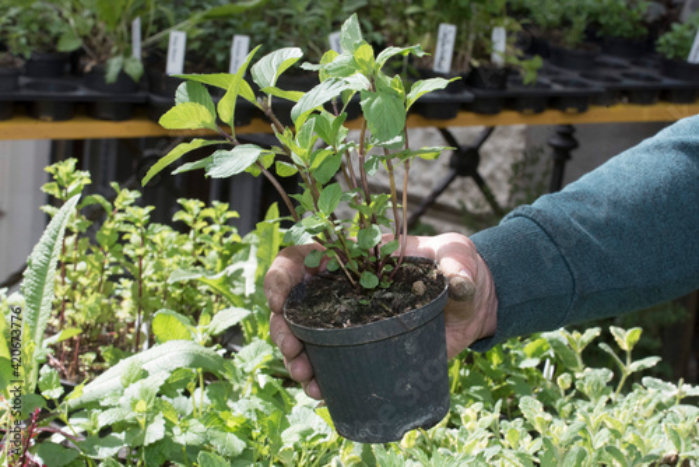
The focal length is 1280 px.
The black plastic plant pot at <382, 372> appears at a camera distance of 88.5 cm.
